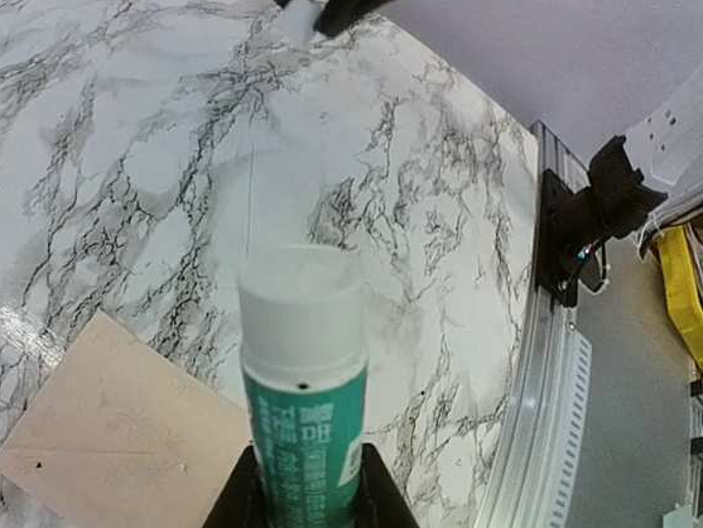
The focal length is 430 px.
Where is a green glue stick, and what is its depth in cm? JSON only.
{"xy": [303, 354], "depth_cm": 5.2}
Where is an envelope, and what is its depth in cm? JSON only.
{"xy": [124, 445], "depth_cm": 19.9}
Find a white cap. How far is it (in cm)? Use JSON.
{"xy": [301, 291], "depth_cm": 5.0}
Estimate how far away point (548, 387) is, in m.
0.35
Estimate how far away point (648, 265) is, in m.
0.58
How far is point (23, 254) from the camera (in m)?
0.22
